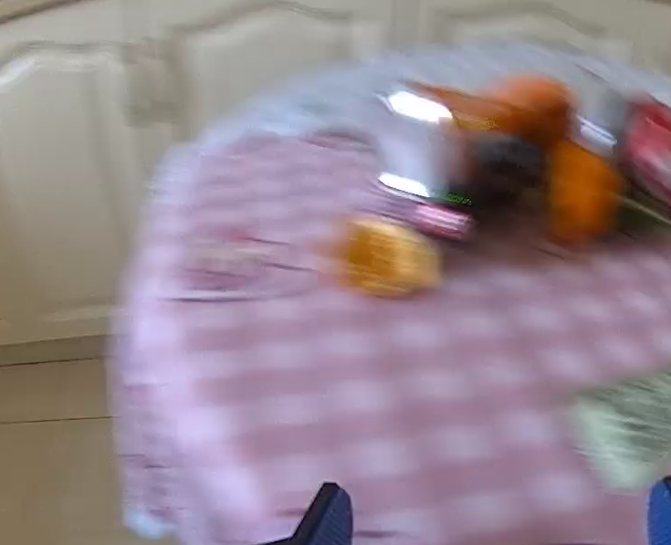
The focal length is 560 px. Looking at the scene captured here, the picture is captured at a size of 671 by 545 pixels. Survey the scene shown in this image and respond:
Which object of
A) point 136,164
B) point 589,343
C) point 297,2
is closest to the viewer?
point 589,343

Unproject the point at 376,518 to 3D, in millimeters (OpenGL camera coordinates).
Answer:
(9, -65, -140)

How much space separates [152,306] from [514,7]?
75.9 centimetres

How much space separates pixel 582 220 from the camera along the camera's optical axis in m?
0.221

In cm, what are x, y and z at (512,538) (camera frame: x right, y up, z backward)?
(4.4, -7.0, -13.1)

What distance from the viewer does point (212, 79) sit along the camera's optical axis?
837mm

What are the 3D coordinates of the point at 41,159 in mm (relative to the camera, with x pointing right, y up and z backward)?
(-538, 211, -895)

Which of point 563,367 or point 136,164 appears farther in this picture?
point 136,164

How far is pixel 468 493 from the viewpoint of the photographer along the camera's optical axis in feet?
0.471

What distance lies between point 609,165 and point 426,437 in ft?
0.478

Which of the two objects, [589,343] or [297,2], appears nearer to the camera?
[589,343]

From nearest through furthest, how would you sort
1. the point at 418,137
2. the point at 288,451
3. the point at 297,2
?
the point at 288,451, the point at 418,137, the point at 297,2

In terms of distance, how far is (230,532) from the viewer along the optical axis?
15.1 cm

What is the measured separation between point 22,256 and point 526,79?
1.048 meters

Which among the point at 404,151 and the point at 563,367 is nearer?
the point at 563,367

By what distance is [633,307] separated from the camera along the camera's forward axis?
20.3 cm

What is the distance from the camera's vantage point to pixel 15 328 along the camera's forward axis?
3.684 feet

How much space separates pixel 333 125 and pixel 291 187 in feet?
0.253

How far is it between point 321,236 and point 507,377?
0.107 metres

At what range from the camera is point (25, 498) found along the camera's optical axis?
0.928 meters

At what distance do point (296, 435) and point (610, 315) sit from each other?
128mm

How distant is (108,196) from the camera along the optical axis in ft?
3.121

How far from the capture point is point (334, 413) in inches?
6.70
